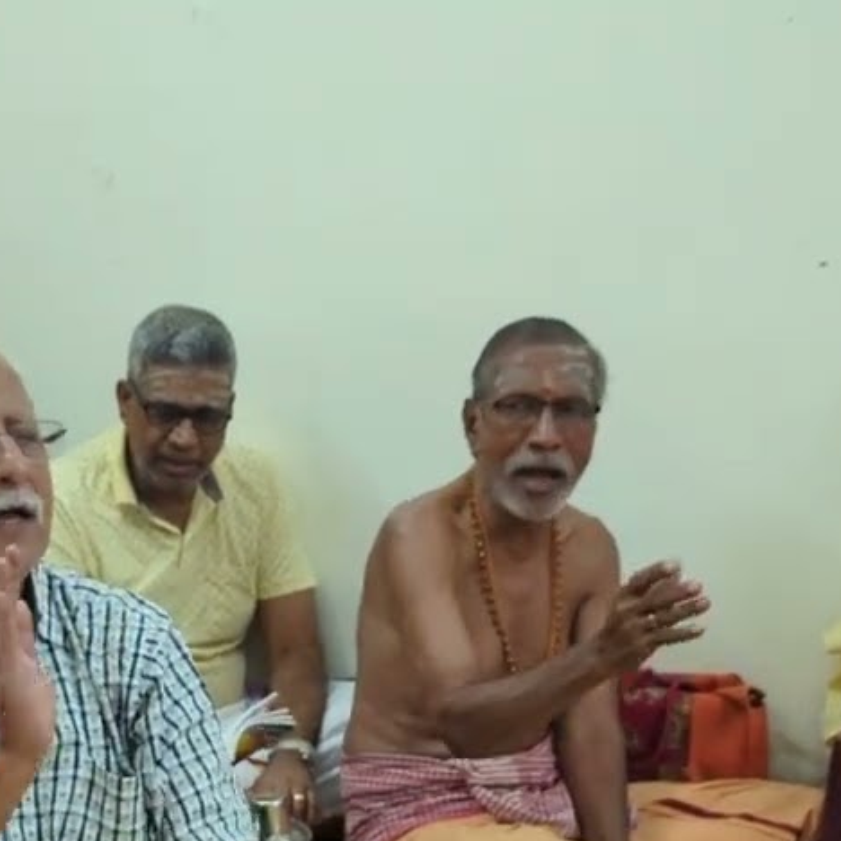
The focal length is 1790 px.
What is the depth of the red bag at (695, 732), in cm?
362.1
